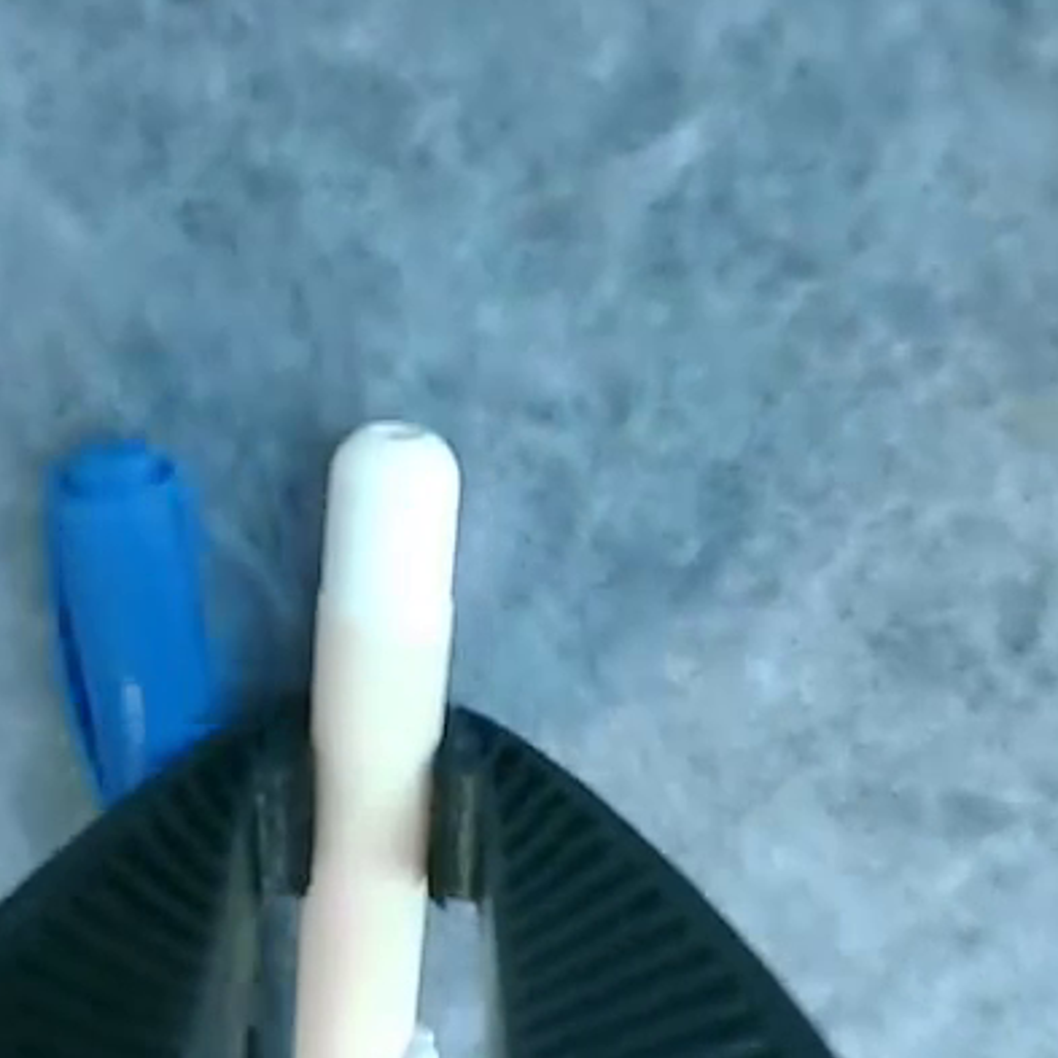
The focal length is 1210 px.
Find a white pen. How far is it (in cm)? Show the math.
Pixel: (375, 671)
Endpoints: (315, 786), (428, 793)
Span in pixels = sqrt((428 - 315)^2 + (793 - 786)^2) = 113 px
Real span ≈ 1.1 cm
Distance from the camera = focal length * real span / span in pixels = 1210 * 1.1 / 113 = 11.8 cm
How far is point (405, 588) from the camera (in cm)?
10.8
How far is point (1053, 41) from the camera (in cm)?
9.4
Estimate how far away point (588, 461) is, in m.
0.109
